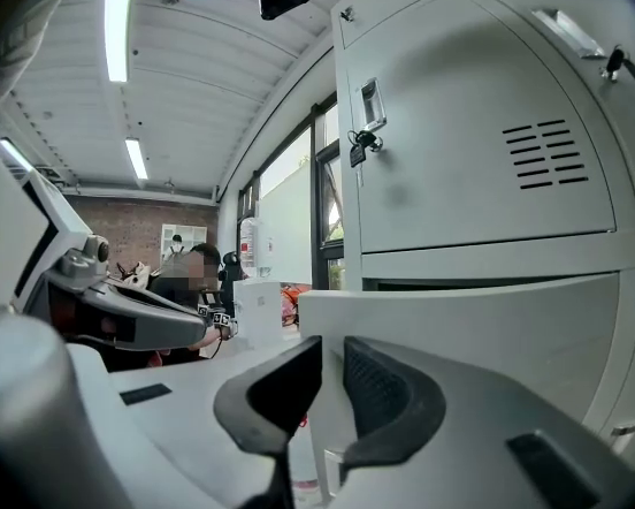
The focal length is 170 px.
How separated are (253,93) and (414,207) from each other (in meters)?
2.38

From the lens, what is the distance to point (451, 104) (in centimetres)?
11.3

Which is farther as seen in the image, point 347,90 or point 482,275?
point 347,90

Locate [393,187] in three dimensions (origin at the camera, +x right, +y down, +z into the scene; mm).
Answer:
(85, -76, 175)

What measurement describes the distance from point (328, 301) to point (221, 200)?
437.9cm

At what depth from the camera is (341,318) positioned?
0.11 metres

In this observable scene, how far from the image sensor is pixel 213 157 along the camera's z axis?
2566 mm

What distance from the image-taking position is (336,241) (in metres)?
1.24

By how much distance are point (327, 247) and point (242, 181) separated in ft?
8.83

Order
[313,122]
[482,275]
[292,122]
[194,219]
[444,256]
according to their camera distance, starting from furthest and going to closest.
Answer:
[194,219] → [292,122] → [313,122] → [444,256] → [482,275]

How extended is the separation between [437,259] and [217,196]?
4.56m

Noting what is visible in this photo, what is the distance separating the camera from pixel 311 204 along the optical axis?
4.610 ft

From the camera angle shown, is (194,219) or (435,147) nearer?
(435,147)

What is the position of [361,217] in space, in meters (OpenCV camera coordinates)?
(0.056, -0.048, 0.212)

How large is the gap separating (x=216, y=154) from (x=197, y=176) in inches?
37.35

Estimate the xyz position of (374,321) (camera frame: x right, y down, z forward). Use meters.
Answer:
(0.034, 0.042, 0.099)

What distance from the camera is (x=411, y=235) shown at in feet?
0.53

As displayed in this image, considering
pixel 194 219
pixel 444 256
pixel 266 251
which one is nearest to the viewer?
pixel 444 256

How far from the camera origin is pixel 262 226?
51.24 inches

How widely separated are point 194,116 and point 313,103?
1.56 metres

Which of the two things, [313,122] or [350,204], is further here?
[313,122]

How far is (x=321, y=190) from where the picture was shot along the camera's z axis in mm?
1378

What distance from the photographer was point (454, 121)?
114 mm
